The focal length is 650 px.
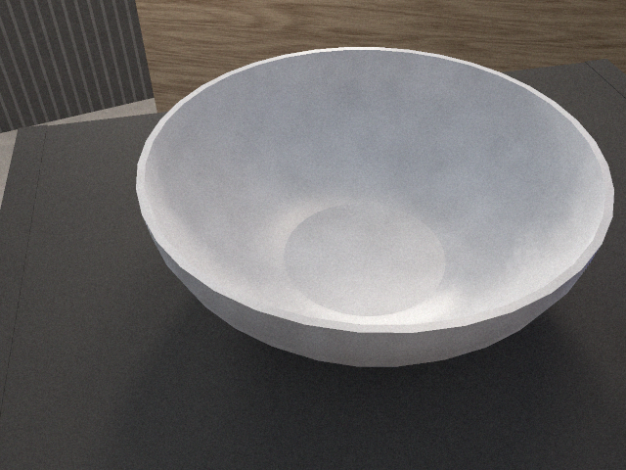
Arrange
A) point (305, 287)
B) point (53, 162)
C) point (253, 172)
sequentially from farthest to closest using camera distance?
point (53, 162), point (253, 172), point (305, 287)

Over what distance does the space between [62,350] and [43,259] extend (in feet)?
0.184

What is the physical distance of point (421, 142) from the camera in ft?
1.061

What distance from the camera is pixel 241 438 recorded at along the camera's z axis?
227 mm

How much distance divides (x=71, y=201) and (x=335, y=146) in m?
0.136

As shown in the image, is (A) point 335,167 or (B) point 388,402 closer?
(B) point 388,402

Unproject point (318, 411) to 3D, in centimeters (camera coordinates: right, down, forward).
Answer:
(0.2, 6.4, 23.5)

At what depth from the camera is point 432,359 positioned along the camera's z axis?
20.6 cm

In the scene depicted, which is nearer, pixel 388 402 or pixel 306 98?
pixel 388 402

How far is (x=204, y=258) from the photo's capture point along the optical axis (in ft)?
0.867

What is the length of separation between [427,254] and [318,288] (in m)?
0.053

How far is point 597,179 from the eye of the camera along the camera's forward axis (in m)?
0.245

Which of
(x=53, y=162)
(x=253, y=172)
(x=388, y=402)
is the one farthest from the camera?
(x=53, y=162)

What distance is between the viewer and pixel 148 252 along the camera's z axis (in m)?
0.298

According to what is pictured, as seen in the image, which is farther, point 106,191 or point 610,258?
point 106,191

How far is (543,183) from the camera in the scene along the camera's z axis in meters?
0.280

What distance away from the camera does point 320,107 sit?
0.326 m

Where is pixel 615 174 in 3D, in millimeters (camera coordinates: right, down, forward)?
(158, -31, 338)

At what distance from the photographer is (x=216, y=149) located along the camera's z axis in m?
0.300

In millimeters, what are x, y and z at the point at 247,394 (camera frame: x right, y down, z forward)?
(-24, 59, 241)

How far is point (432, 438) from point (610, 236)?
0.142m

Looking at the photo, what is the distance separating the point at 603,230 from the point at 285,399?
0.126 m

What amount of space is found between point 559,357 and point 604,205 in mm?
63
